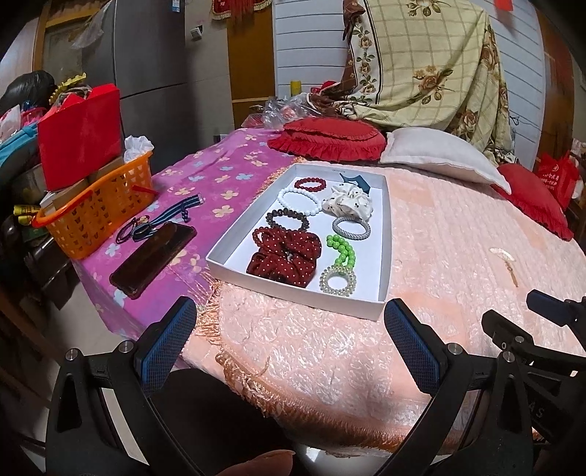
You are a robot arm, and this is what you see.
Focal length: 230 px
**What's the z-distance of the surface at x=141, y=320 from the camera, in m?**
The distance between the lens and the surface at x=141, y=320 is 0.224 m.

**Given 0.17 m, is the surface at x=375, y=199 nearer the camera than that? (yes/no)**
no

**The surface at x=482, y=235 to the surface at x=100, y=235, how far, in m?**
The vector from the surface at x=482, y=235 to the surface at x=100, y=235 has a length of 0.759 m.

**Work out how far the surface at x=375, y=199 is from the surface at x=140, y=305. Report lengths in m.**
distance from the surface at x=375, y=199 to the surface at x=140, y=305 is roughly 0.441 m

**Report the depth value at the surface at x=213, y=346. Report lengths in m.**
The scene depth at the surface at x=213, y=346 is 0.201 m.

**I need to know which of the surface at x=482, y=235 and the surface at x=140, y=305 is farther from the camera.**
Between the surface at x=140, y=305 and the surface at x=482, y=235, the one that lies farther from the camera is the surface at x=482, y=235.

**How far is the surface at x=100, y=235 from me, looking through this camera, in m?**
From the lens, the surface at x=100, y=235 is about 0.334 m away.

